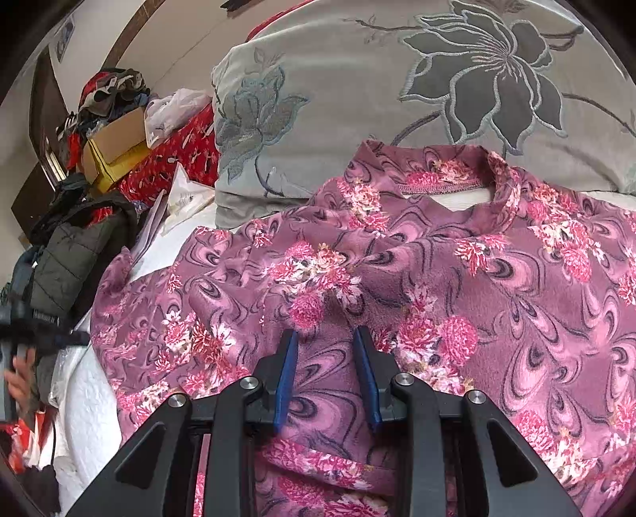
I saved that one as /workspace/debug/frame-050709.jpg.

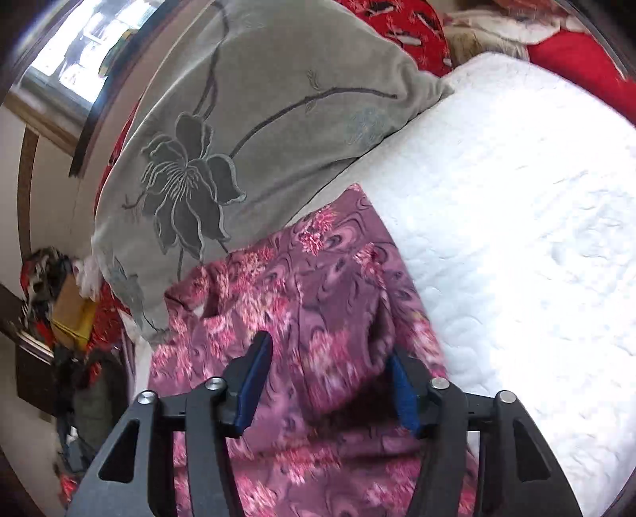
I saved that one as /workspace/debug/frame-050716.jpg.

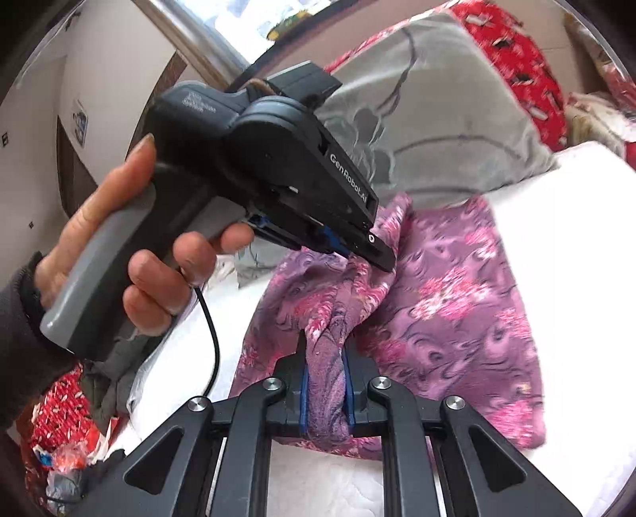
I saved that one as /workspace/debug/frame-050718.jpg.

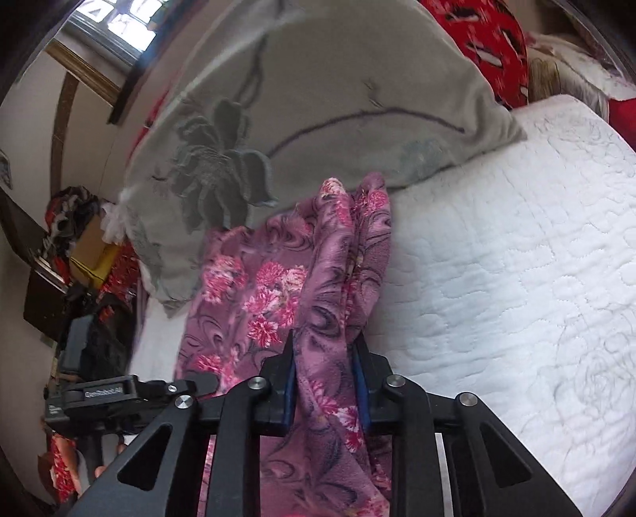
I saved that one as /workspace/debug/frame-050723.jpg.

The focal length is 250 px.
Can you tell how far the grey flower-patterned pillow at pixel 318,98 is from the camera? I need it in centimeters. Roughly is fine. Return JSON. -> {"estimate_cm": 18}
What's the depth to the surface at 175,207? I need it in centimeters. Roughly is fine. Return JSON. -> {"estimate_cm": 31}
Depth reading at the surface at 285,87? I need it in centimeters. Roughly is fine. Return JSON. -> {"estimate_cm": 18}
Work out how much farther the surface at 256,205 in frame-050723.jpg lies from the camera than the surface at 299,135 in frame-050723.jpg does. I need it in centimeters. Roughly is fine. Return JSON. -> {"estimate_cm": 6}
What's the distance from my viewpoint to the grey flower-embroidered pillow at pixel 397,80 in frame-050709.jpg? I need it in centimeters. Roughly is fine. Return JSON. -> {"estimate_cm": 16}
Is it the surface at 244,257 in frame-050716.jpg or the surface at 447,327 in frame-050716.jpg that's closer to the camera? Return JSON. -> {"estimate": "surface at 447,327 in frame-050716.jpg"}
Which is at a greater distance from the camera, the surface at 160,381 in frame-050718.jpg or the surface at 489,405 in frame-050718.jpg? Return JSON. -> {"estimate": "surface at 160,381 in frame-050718.jpg"}
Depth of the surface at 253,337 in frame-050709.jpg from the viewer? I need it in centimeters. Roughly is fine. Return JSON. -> {"estimate_cm": 11}
